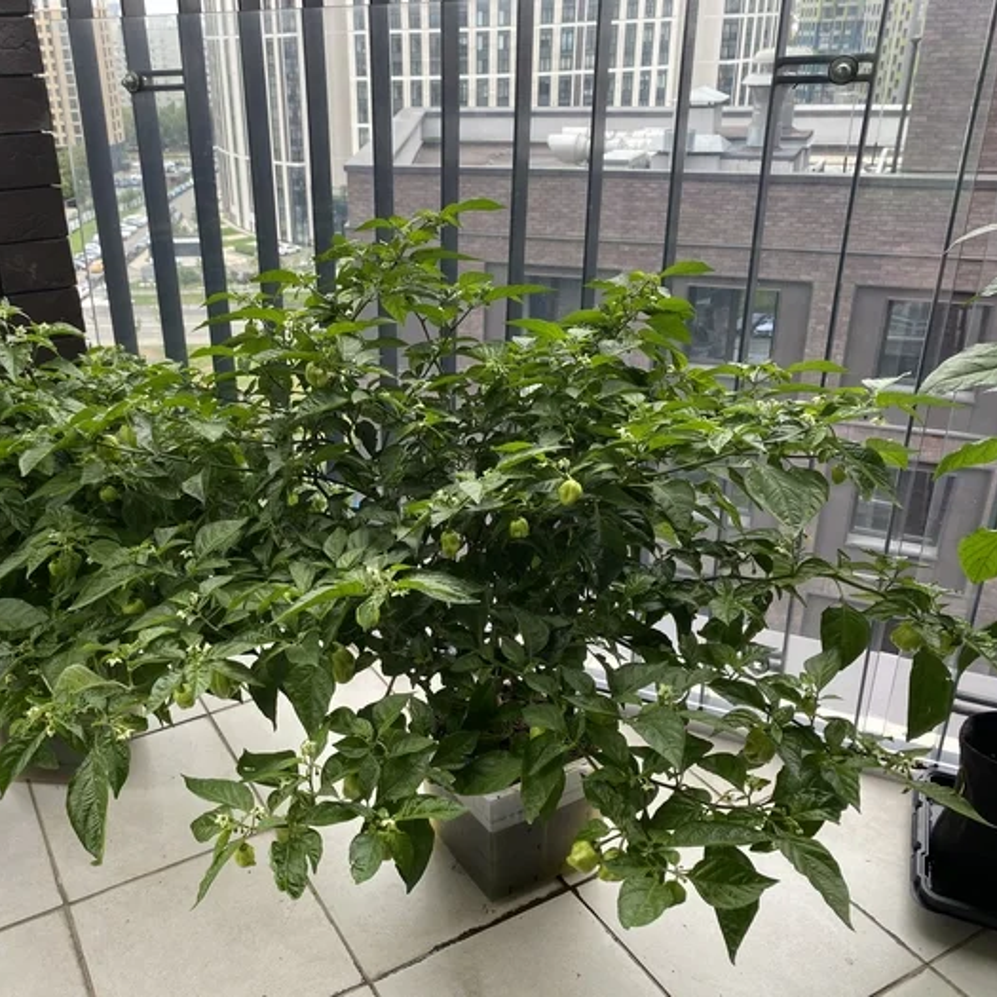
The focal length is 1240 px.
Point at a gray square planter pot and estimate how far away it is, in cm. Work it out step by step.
Pixel: (515, 838)
Edge pixels: (454, 857), (591, 811)
Size in pixels = √((591 − 454)² + (857 − 811)²) = 145 px
Physical size ≈ 17.0 cm
Depth = focal length × physical size ÷ size in pixels = 1240 × 17.0 ÷ 145 = 145.4 cm
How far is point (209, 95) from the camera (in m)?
1.86
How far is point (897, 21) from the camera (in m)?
1.40
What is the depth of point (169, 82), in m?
1.85
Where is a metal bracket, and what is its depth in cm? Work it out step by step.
Pixel: (825, 69)
Edge pixels: (773, 71), (874, 67)
Size in pixels = √((874 − 773)² + (71 − 67)²) = 101 px
Physical size ≈ 11.7 cm
Depth = focal length × physical size ÷ size in pixels = 1240 × 11.7 ÷ 101 = 143.6 cm
